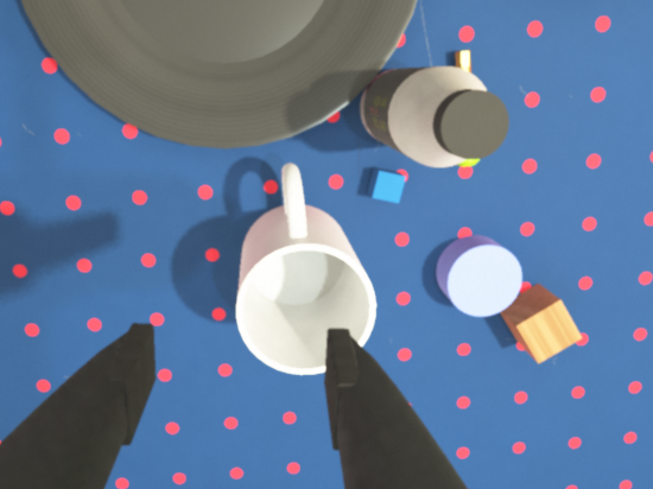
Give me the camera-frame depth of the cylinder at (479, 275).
42.9 cm
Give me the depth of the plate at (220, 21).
38.9 cm
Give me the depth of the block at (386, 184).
41.4 cm
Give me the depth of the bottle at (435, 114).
27.9 cm
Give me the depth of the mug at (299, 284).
44.2 cm
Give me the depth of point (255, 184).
42.3 cm
